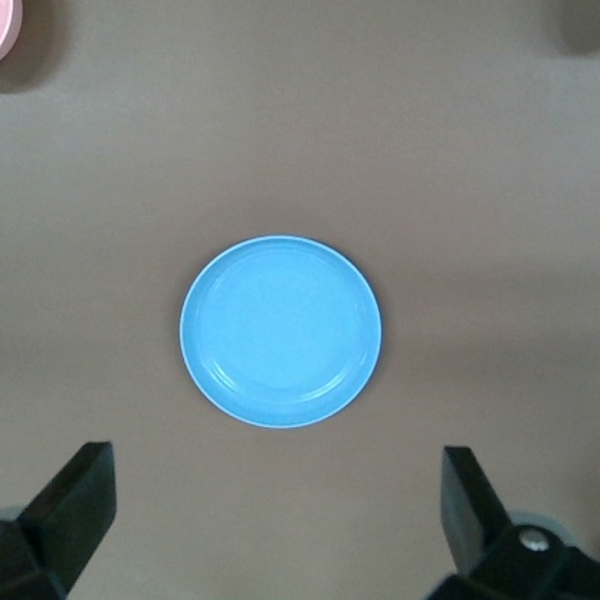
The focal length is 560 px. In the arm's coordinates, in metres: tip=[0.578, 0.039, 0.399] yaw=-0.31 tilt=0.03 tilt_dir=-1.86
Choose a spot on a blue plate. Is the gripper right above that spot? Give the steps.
Blue plate: at (279, 327)
Where the gripper would land: (305, 258)
Offset right in the image ≈ -0.027 m
Offset up in the image ≈ -0.071 m
Image right, in the arm's axes = (cos(yaw), sin(yaw)) = (cos(-0.31), sin(-0.31)) = (0.952, -0.305)
Image up, in the arm's axes = (-sin(yaw), cos(yaw)) = (0.305, 0.952)
Move = offset right × image right + offset up × image up = -0.027 × (0.952, -0.305) + (-0.071) × (0.305, 0.952) = (-0.047, -0.059) m
Target = tip + move = (0.578, 0.039) + (-0.047, -0.059) = (0.531, -0.020) m
Distance to move = √((-0.047)² + (-0.059)²) = 0.075 m
Lined up (within 0.02 m)? 0.075 ≥ 0.02, so no
